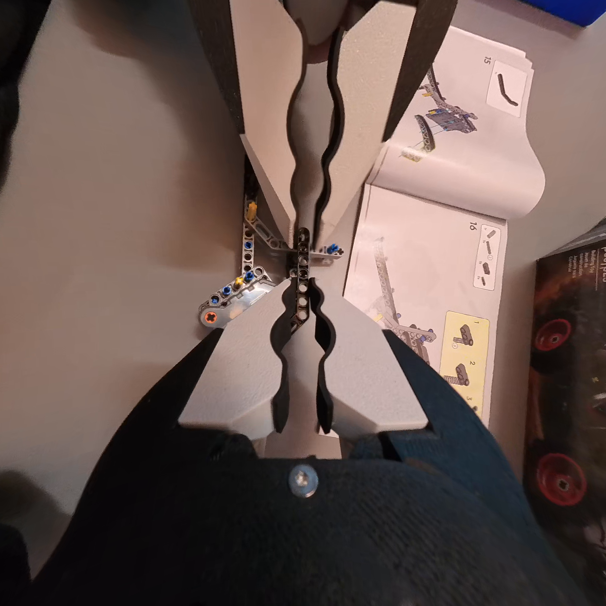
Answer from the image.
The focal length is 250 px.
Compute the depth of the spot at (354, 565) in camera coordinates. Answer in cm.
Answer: Somewhere near 4.0 cm.
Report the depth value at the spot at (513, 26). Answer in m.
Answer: 0.250 m or so.
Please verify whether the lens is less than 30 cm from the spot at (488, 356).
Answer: yes
